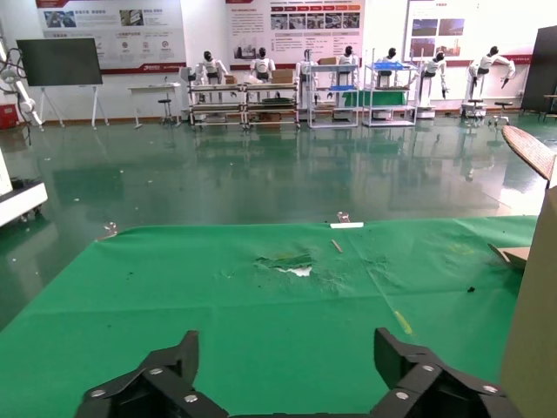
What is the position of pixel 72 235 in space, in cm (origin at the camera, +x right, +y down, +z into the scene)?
(-130.2, 18.1, 216.8)

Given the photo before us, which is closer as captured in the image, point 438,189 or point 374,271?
point 374,271

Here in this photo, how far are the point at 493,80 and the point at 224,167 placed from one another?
4782 mm

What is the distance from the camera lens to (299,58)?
5414mm

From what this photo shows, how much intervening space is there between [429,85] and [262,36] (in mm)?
2771

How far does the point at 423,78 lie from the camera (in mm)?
5325

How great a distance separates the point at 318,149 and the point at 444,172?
1426 millimetres

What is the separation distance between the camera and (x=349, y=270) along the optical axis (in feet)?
1.947

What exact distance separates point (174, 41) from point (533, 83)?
565.6cm

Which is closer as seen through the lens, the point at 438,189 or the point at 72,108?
the point at 438,189

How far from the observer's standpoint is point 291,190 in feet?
9.514

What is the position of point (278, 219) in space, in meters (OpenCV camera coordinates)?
(0.013, 0.082, 2.397)

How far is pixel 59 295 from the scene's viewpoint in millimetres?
544

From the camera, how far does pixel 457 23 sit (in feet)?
17.059

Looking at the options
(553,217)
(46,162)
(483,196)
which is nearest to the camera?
(553,217)

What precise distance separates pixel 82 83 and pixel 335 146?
4.192 meters

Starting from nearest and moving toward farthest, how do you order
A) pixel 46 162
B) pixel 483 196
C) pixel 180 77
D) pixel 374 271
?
1. pixel 374 271
2. pixel 483 196
3. pixel 46 162
4. pixel 180 77

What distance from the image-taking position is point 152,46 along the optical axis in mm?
5171

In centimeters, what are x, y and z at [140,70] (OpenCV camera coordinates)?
(-213.7, -216.1, 534.4)

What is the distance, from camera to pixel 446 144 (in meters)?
4.099

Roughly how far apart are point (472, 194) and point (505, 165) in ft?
3.275

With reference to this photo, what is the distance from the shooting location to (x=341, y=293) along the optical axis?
0.533 metres

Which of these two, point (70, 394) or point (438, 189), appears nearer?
point (70, 394)
